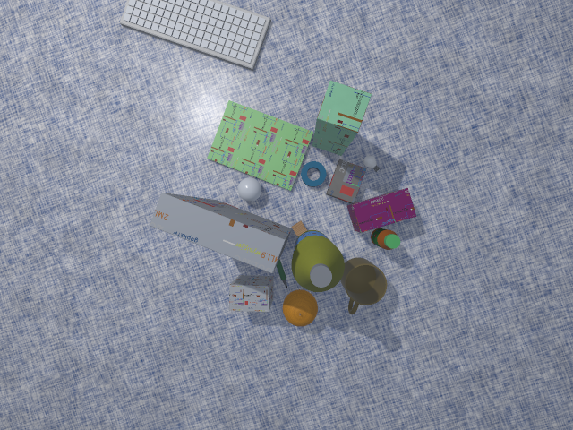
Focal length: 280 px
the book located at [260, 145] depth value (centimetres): 69
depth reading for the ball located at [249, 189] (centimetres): 65
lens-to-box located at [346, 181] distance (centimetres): 66
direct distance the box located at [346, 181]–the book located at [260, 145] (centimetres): 23
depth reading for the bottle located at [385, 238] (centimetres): 60
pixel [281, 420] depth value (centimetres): 71
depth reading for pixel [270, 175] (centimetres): 69
